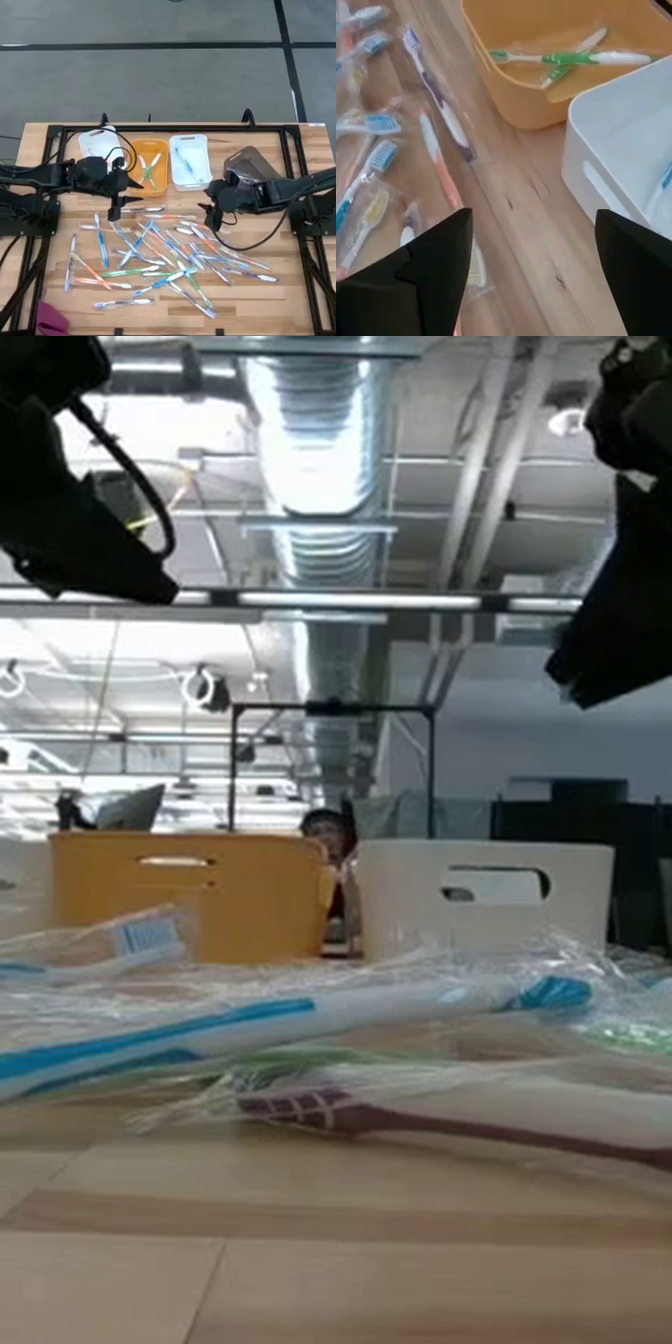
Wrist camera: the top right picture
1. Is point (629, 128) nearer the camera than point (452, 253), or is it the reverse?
Point (452, 253)
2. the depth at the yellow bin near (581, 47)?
34.4 centimeters
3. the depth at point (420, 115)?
30.7 centimeters
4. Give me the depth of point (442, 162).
27.6 centimeters
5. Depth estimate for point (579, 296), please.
22.8 centimeters
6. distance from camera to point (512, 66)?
33.4 centimeters
